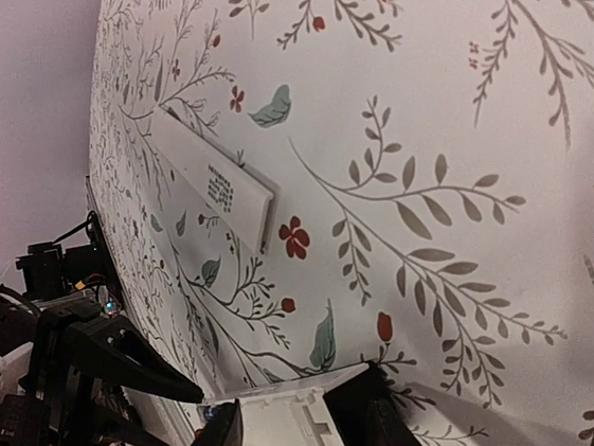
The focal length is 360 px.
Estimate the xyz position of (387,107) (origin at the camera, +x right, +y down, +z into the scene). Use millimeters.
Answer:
(25, -32, 94)

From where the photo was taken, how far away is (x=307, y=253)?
0.13 meters

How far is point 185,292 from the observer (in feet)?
0.79

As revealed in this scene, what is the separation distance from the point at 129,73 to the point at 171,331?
0.790 feet

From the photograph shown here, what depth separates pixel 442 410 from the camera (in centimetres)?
9.0

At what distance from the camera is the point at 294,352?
0.15m

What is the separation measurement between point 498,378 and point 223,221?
14.0cm

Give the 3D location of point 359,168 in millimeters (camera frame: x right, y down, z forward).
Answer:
(18, -16, 105)

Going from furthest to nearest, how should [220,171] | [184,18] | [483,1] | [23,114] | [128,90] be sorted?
[23,114]
[128,90]
[184,18]
[220,171]
[483,1]

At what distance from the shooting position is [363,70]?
97mm

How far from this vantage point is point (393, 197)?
0.10 metres

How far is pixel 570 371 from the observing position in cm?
6.1

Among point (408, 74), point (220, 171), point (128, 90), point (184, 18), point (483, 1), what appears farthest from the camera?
point (128, 90)

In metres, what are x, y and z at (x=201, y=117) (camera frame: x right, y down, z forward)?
(-0.051, -0.057, 0.183)

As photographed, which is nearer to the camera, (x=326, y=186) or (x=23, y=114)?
(x=326, y=186)

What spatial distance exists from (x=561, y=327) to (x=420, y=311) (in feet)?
0.13

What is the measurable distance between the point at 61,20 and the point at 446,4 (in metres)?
0.64

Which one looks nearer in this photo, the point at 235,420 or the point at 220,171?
the point at 235,420

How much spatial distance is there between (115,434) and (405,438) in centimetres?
21.9

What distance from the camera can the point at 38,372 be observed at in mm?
157

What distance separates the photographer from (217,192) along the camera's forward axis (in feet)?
0.55

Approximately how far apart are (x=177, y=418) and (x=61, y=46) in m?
0.60

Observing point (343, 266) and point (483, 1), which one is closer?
point (483, 1)
